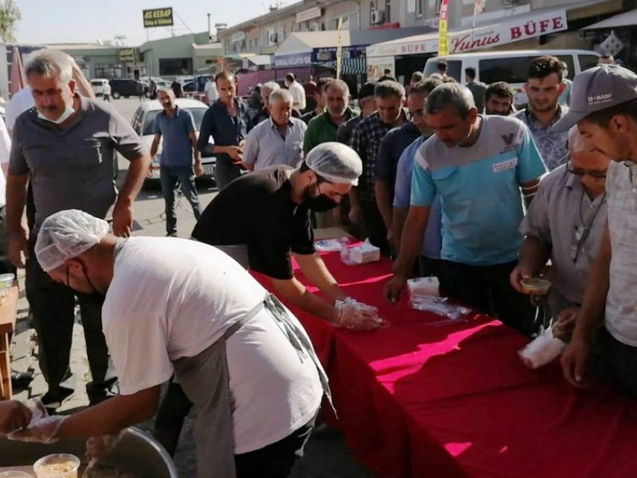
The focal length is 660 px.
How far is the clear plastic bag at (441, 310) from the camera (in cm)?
285.7
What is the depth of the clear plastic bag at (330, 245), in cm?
405.5
